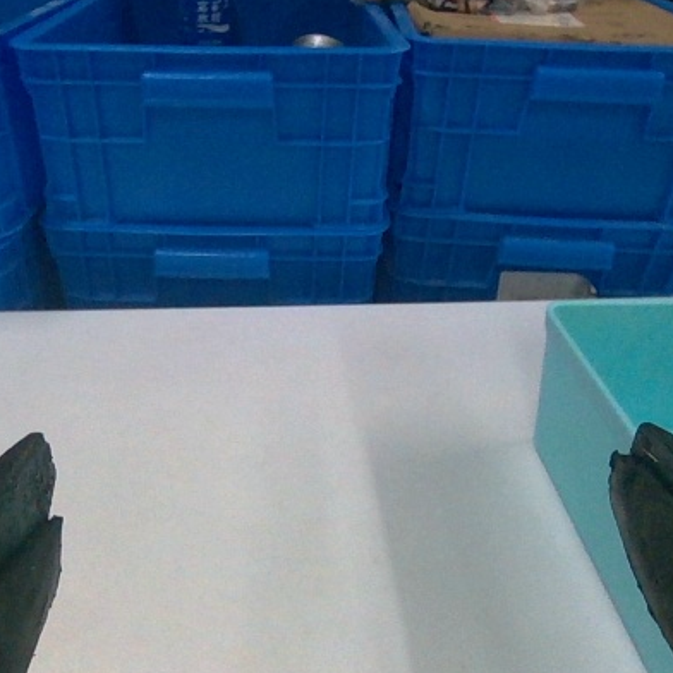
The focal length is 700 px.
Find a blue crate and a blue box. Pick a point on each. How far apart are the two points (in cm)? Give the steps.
Blue crate: pixel (263, 131), depth ≈ 57.3 cm
Blue box: pixel (519, 127), depth ≈ 60.7 cm
Difference in the image plane ≈ 22.3 cm
Depth difference = 60.7 - 57.3 = 3.4 cm
Total distance = √(difference in the image plane² + depth difference²) = √(22.3² + 3.4²) = 22.6 cm
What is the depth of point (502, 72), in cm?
58.5
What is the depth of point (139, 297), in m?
0.658
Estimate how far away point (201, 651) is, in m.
0.332
